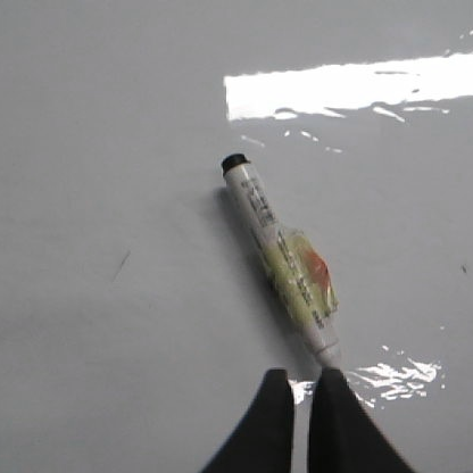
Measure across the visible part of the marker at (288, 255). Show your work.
Real size ≈ 10.8 cm
Opposite edges: (234, 154), (340, 350)
Apparent size = √((340 - 234)² + (350 - 154)²) = 223 px
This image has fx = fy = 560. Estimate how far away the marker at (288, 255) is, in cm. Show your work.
Distance = focal length × real size / apparent size = 560 × 10.8 / 223 = 27.1 cm
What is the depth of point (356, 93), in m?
0.32
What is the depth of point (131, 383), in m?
0.27
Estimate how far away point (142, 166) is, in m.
0.29
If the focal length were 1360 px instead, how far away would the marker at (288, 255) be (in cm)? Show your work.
Distance = focal length × real size / apparent size = 1360 × 10.8 / 223 = 65.9 cm
